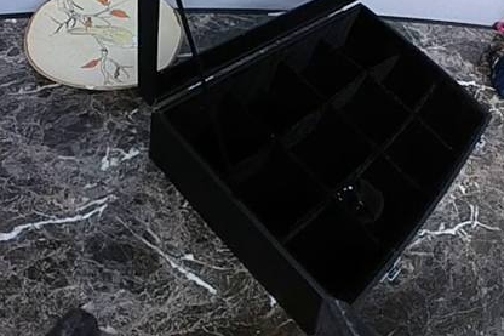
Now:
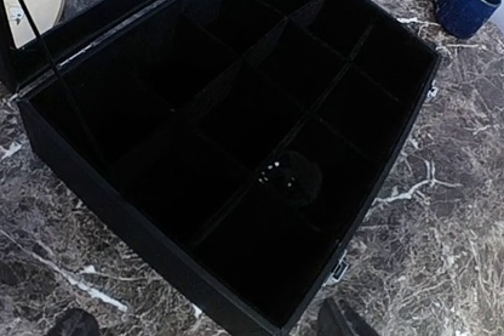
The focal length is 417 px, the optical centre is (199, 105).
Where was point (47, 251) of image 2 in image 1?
[155, 238]
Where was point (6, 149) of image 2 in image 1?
[126, 153]
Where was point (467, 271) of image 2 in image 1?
[497, 302]
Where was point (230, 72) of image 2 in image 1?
[319, 111]
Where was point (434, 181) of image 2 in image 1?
[476, 222]
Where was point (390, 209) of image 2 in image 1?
[437, 240]
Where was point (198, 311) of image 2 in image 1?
[273, 301]
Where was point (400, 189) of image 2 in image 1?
[446, 225]
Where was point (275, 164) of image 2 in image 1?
[349, 187]
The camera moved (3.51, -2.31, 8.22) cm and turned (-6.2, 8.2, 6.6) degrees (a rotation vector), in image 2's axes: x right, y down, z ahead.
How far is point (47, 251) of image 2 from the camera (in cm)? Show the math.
In image 1: (155, 238)
Lens distortion: too large to triangulate
Depth by eye ≈ 29.7 cm
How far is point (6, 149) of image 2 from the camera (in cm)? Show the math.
In image 1: (126, 153)
Lens distortion: too large to triangulate
Depth by eye ≈ 33.7 cm
